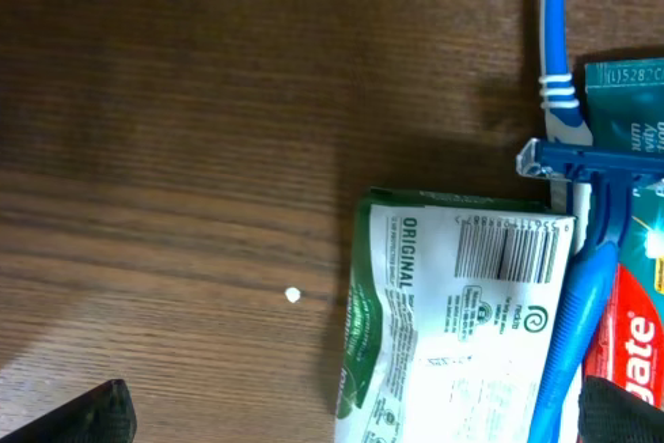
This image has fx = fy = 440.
Stitching this image onto the right end of a panorama, would the toothpaste tube located at (652, 95) sit nearer the stitch line than the far edge?
[1] yes
[2] no

2

Would the blue razor located at (618, 171) appear on the right or left if this photo were shown mirrored?
[1] right
[2] left

2

